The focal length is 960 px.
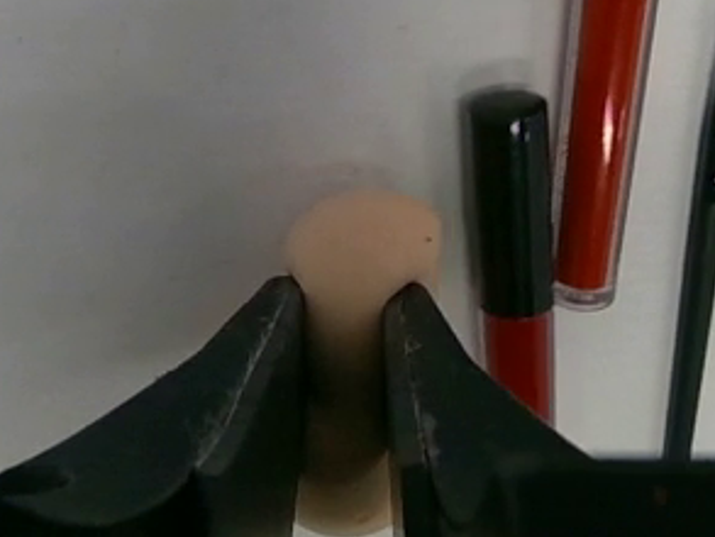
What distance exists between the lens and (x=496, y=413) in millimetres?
92

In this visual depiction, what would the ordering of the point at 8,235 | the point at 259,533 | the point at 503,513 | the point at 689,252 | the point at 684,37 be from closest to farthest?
the point at 503,513, the point at 259,533, the point at 8,235, the point at 684,37, the point at 689,252

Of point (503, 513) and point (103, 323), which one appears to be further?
point (103, 323)

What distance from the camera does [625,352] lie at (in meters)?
0.193

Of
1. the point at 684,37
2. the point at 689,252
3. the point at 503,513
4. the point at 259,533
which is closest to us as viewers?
the point at 503,513

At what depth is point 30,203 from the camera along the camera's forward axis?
0.456 feet

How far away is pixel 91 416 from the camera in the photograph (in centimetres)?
15.9

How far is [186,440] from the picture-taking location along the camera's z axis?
0.282 ft

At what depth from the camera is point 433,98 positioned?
15.2cm

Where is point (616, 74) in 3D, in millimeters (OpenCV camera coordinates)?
(41, -31, 150)

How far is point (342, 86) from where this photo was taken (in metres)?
0.146

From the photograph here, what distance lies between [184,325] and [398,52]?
56 millimetres

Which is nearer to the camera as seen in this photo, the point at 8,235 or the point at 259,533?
the point at 259,533

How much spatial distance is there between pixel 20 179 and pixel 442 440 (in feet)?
0.265

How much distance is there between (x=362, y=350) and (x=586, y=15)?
62 mm

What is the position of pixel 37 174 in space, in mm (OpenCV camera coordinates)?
(-46, -14, 137)

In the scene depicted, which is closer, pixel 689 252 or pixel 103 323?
pixel 103 323

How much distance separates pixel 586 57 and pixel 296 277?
0.058m

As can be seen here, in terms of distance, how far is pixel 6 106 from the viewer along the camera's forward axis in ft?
0.431

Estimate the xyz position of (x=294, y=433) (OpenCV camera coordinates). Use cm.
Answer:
(-0.8, 2.2, 12.9)

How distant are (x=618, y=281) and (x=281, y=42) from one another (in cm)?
8.4

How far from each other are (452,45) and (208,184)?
4.4 cm

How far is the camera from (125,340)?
0.154m
